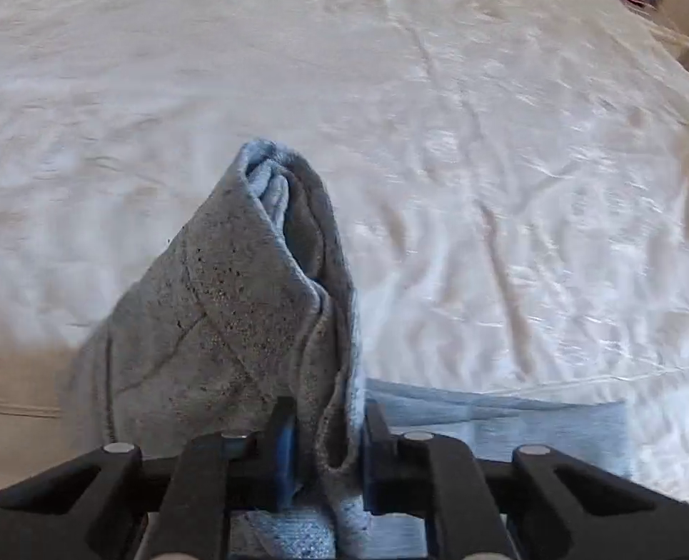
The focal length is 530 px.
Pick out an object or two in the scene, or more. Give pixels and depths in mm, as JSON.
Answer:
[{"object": "bed", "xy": [400, 71], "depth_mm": 657}]

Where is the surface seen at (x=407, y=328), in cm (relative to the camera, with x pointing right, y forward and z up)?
(5.0, 41.5, -3.8)

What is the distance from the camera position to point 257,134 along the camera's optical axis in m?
0.51

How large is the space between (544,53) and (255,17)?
492mm

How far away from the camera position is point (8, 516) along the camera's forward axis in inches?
2.40

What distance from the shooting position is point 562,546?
0.218 ft

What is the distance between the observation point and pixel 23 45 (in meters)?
0.53

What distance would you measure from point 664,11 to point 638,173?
2.00 meters

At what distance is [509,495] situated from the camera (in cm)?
9.1

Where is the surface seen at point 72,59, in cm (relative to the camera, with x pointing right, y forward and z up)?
(-32.0, 52.8, 26.1)

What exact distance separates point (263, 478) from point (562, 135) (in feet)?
2.26

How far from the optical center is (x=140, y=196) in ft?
1.41

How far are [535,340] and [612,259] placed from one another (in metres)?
0.18

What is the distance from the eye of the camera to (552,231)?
53.2 centimetres

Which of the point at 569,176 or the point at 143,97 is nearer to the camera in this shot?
the point at 143,97

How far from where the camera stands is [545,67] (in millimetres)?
783

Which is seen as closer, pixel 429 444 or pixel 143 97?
pixel 429 444

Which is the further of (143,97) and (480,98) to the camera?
(480,98)
